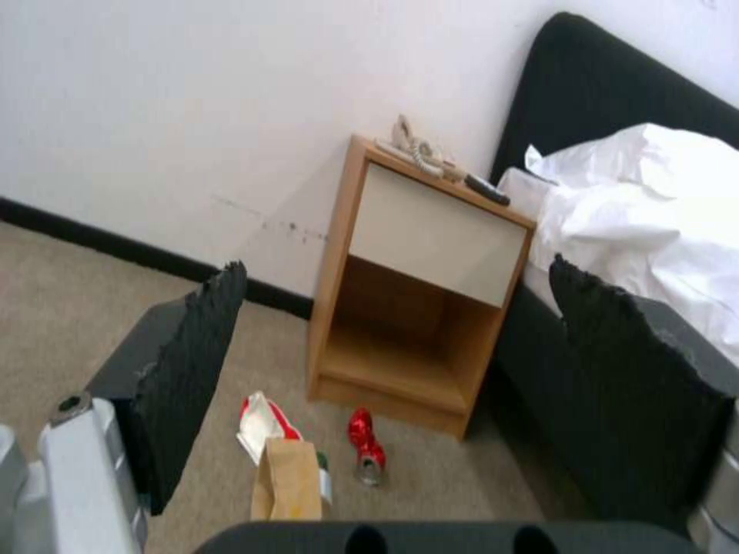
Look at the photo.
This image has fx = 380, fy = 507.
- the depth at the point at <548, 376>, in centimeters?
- 79.6 cm, roughly.
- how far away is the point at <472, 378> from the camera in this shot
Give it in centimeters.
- Close to 96.9 cm.
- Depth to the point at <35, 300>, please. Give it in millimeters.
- About 800 mm.
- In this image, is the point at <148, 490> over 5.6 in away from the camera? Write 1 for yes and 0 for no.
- 0
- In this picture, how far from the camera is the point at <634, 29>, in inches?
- 42.2 in.
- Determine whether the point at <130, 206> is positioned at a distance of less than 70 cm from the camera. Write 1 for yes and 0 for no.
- 0
